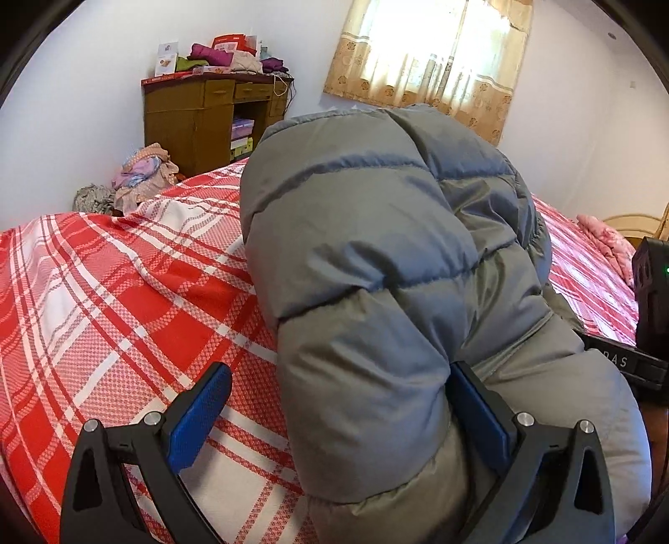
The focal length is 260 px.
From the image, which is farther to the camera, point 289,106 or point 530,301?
point 289,106

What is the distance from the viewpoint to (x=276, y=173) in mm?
103

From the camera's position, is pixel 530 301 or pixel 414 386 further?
pixel 530 301

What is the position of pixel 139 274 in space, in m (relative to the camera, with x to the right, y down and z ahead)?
(-0.144, -0.010, 0.148)

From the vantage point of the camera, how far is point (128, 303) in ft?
0.410

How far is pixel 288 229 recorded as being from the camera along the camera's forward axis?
92 millimetres

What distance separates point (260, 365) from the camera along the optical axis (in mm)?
141

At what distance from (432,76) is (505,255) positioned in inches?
87.96

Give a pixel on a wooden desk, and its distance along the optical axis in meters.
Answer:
(201, 117), 1.085 meters

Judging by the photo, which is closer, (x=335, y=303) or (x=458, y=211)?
(x=335, y=303)

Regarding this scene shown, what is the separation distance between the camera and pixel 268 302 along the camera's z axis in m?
0.092

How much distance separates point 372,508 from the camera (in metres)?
0.064

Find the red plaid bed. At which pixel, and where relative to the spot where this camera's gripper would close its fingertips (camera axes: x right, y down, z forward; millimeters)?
[126,314], offset (-130, -19, -12)

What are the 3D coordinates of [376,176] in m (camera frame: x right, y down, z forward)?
(0.016, -0.045, 0.096)

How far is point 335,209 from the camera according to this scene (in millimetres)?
87

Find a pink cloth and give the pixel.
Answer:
(606, 239)

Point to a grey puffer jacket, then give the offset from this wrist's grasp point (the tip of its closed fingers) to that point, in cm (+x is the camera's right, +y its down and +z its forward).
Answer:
[376, 251], offset (1.3, -4.6, -4.9)

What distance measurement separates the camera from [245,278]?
17.8 centimetres

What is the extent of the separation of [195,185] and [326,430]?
32.5 cm

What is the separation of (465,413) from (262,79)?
2139 millimetres

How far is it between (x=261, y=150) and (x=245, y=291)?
0.310 ft
